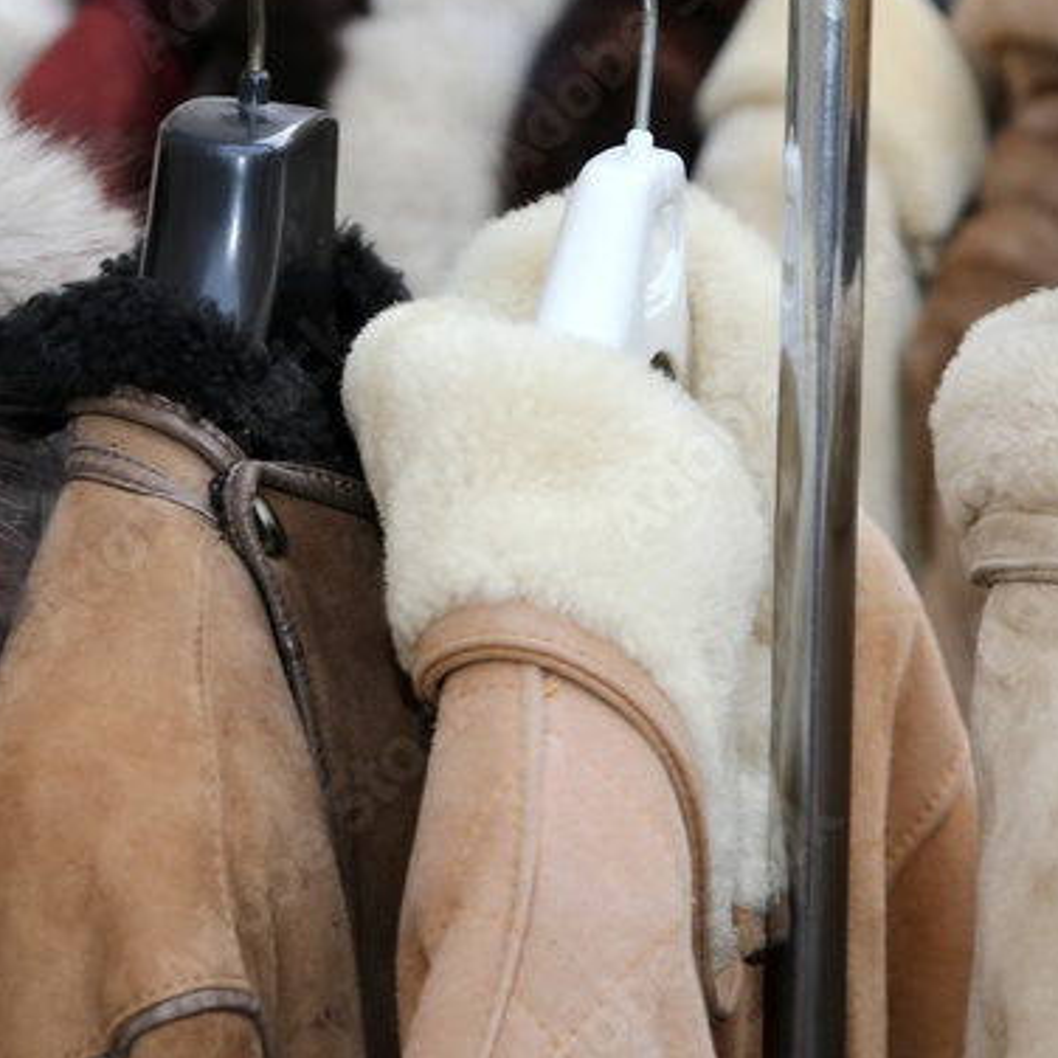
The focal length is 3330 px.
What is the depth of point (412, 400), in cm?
96.7
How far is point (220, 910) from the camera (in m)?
0.934
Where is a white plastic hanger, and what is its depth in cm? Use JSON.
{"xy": [631, 206], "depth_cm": 101.1}
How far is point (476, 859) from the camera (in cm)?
89.9
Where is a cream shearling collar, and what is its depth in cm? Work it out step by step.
Pixel: (583, 485)
Edge pixels: (471, 249), (780, 879)
Span in pixels = sqrt((780 - 471)^2 + (879 - 249)^2) = 702 px
Actual span: about 20.1 cm
Depth = focal length * actual span / span in pixels = 3330 * 20.1 / 702 = 95.3 cm
